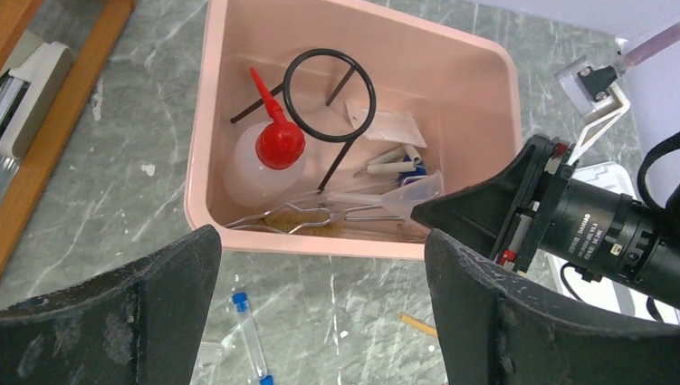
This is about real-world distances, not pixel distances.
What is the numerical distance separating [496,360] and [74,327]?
8.2 cm

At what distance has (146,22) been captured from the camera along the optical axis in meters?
0.400

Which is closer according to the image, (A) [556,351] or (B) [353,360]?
(A) [556,351]

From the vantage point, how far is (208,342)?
0.367 m

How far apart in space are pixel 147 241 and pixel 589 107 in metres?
0.373

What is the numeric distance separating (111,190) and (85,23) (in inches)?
6.54

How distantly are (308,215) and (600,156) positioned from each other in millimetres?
524

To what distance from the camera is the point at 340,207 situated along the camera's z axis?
42.1 cm

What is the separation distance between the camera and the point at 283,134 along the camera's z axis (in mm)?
276

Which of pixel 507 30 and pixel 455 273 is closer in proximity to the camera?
pixel 455 273

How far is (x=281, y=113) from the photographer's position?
282 mm

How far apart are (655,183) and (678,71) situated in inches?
7.86

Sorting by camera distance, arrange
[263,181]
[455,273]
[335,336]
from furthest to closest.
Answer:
[335,336], [263,181], [455,273]

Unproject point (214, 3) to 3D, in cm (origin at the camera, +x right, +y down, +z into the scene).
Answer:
(-9.1, -13.7, 27.8)

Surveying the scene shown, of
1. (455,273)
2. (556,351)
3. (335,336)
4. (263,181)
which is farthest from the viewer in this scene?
(335,336)

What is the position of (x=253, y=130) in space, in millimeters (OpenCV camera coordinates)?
(-70, -50, 316)

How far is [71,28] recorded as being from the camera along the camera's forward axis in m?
0.365

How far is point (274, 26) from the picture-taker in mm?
346

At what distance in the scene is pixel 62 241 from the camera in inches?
13.30

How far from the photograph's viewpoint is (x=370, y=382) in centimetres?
41.8

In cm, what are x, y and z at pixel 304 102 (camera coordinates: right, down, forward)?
(-4.1, -10.3, 44.8)

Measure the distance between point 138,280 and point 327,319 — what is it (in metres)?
0.345
